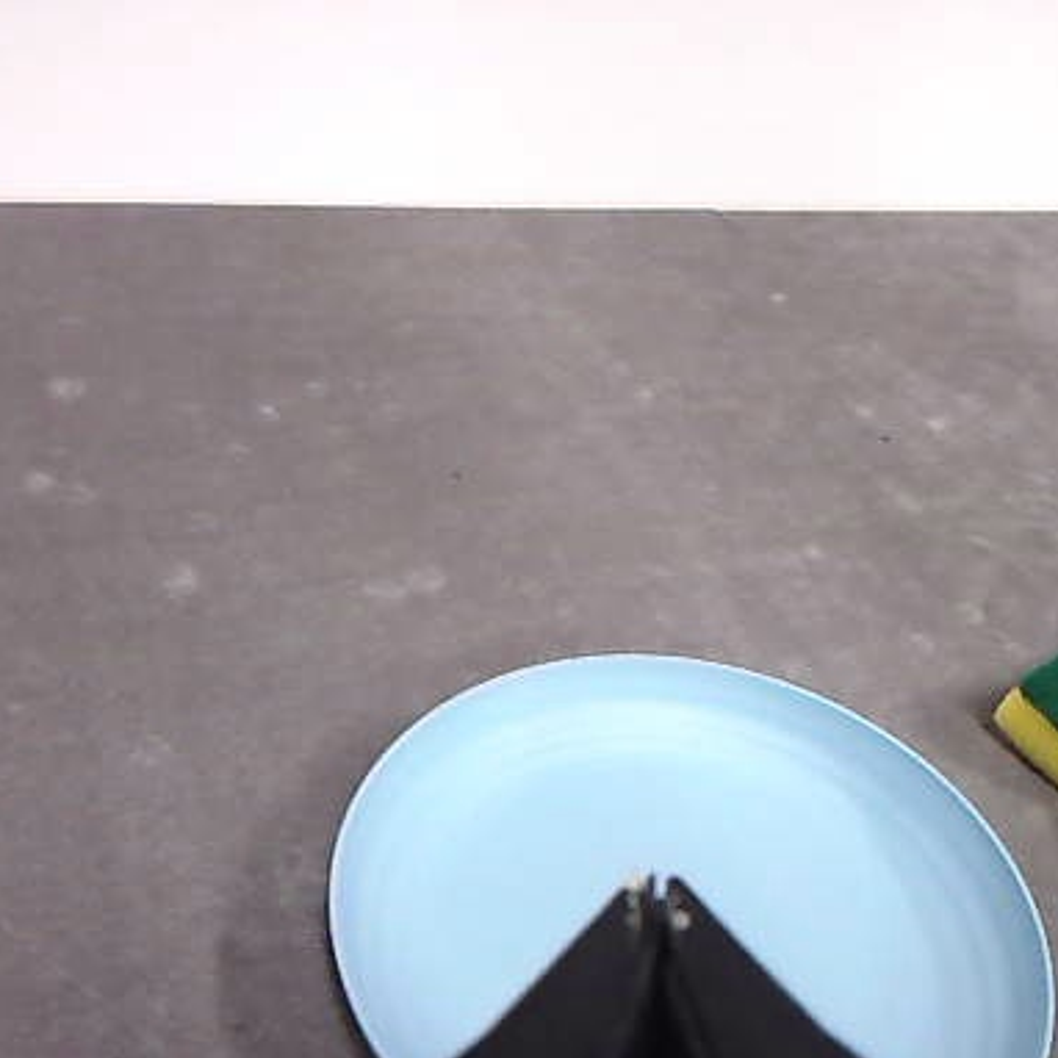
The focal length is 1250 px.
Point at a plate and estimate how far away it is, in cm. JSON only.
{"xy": [569, 776], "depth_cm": 40.5}
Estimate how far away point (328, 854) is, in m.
0.370
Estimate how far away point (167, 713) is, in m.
0.401
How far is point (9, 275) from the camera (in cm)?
59.9
